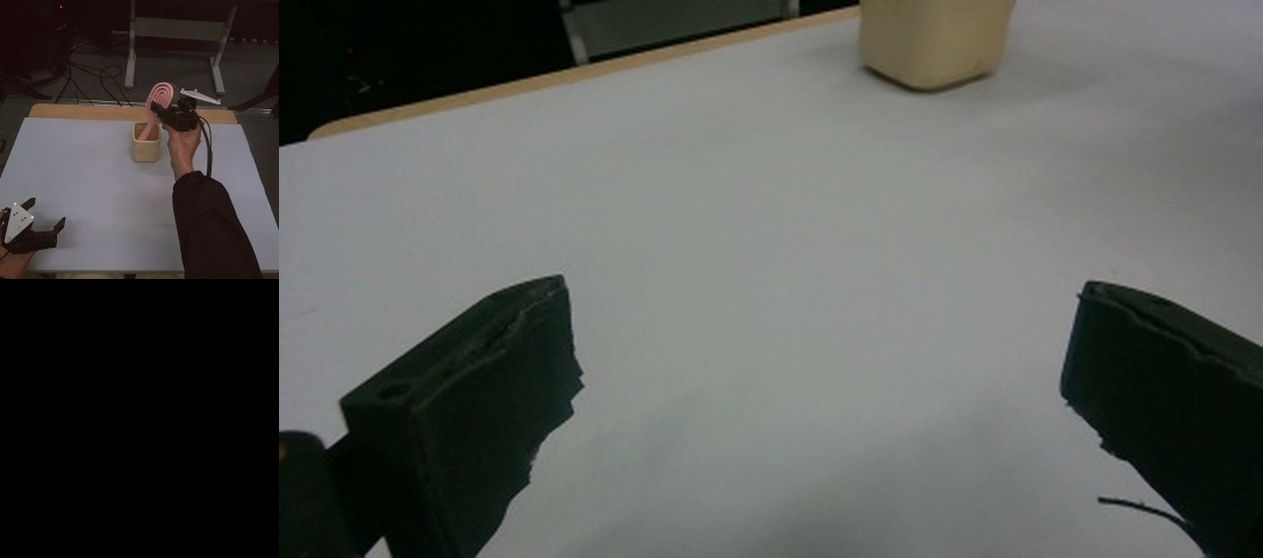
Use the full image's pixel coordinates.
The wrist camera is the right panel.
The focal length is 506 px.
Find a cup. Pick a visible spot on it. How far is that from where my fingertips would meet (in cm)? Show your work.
Where the fingertips would meet: pixel (814, 313), depth ≈ 11.4 cm
Cup: pixel (935, 38), depth ≈ 31.7 cm
Forward = object depth - fingertip depth = 31.7 - 11.4 = 20.3 cm
Right of the fingertips ≈ 9.4 cm
Down from the fingertips ≈ -16.0 cm
Total distance = √(forward² + right² + down²) = √(20.3² + 9.4² + (-16.0)²) = 27.5 cm
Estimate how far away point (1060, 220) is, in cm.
23.4
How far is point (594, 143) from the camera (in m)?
0.319
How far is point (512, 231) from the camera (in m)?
0.252
